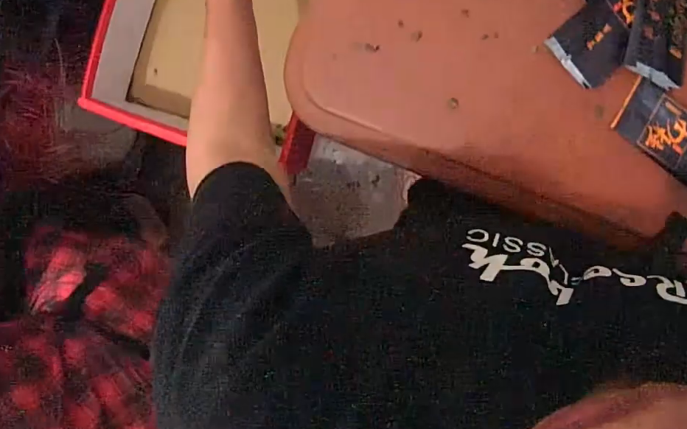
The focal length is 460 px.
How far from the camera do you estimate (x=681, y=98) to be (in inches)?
11.62

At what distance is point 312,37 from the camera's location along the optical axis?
393 mm

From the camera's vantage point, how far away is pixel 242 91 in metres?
0.413

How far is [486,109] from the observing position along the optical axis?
35.5 centimetres

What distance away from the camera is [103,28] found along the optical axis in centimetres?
52.7

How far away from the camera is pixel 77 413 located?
419mm

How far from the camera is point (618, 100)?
0.317m

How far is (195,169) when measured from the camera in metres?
0.387
